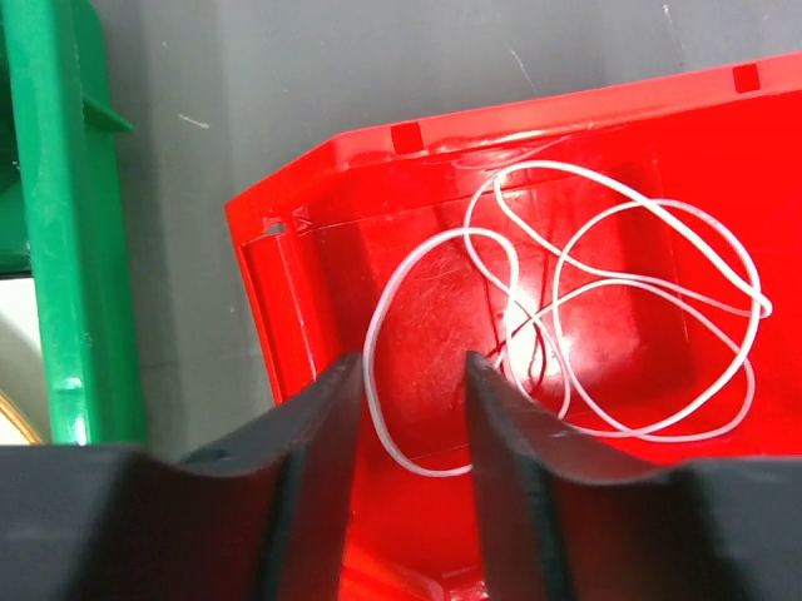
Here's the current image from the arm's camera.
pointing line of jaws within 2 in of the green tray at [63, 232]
No
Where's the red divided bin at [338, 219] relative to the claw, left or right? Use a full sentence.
With the gripper as reference, the red divided bin at [338, 219] sits to the left.
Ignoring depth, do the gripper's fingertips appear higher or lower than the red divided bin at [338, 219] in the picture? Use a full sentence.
The gripper's fingertips are lower in the picture.
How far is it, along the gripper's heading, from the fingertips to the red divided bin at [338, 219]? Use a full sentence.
The along-axis distance from the fingertips to the red divided bin at [338, 219] works out to 5.9 cm.
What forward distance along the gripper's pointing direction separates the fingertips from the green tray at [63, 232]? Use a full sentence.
The forward offset of the green tray at [63, 232] from the gripper's fingertips along the tool axis is 0.8 cm.
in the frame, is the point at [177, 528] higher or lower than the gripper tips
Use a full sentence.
In the frame, the point at [177, 528] appears lower than the gripper tips.
